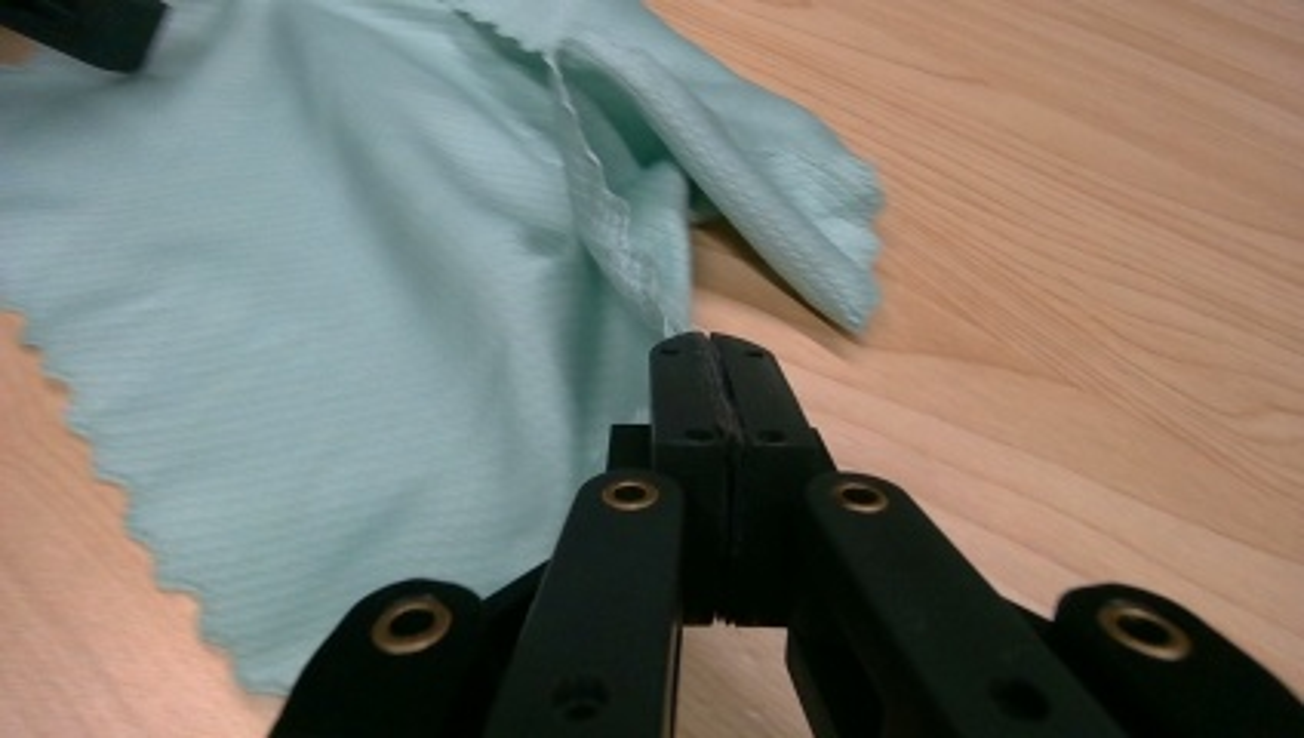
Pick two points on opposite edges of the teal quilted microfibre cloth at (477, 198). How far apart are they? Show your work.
Actual size ≈ 17.2 cm
Edges: (79, 426), (715, 63)
Size in the image = √((715 − 79)² + (426 − 63)²) = 732 px
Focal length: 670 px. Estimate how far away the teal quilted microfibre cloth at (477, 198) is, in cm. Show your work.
Distance = focal length × actual size / size in the image = 670 × 17.2 / 732 = 15.7 cm
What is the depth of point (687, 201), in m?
0.165
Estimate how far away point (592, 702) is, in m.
0.048
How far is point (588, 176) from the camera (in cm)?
14.7
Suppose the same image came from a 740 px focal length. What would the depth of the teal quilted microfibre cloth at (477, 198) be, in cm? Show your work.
Distance = focal length × actual size / size in the image = 740 × 17.2 / 732 = 17.4 cm
